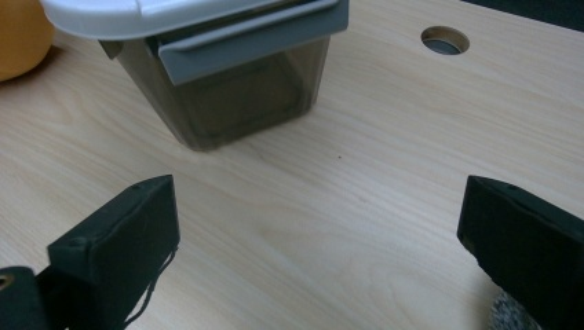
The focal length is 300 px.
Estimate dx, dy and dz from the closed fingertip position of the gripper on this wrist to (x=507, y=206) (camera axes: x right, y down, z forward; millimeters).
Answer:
(44, 2, -40)

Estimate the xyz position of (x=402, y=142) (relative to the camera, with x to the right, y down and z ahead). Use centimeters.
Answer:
(9.2, -2.0, 24.6)

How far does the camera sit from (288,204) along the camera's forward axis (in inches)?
8.57

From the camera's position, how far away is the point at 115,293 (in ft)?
0.197

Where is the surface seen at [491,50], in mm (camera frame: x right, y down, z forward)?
(207, -120, 306)

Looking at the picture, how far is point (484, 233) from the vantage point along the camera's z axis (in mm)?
80

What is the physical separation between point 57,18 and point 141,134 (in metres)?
0.138

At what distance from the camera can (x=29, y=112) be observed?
26.9cm

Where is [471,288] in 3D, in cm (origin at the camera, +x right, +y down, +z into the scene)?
(11.4, 7.7, 18.7)

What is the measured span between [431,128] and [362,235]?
4.60 inches

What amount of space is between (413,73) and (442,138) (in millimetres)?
79

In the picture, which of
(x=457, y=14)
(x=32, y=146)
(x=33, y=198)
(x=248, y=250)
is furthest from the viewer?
(x=457, y=14)

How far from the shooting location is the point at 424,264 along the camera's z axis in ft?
0.638

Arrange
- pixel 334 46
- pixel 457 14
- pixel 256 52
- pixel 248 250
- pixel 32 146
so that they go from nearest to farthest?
pixel 256 52 → pixel 248 250 → pixel 32 146 → pixel 334 46 → pixel 457 14

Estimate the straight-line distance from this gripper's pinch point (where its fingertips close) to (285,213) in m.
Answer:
0.106

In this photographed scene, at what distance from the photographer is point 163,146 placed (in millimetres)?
246

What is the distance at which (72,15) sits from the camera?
0.394 feet

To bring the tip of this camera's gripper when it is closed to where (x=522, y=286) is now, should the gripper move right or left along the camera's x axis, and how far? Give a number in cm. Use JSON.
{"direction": "right", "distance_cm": 4.6}

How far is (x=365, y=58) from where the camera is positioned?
0.987ft

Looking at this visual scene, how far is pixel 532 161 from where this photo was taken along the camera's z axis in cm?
23.5

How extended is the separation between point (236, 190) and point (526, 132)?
0.807 feet

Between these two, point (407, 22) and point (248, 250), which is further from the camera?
point (407, 22)

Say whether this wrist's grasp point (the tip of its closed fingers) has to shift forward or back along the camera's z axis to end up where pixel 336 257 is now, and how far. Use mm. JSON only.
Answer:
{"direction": "forward", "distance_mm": 85}

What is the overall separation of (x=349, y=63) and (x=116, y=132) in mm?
224

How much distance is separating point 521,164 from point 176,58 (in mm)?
258

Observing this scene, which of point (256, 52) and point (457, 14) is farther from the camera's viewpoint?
point (457, 14)

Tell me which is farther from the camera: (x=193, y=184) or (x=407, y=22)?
(x=407, y=22)
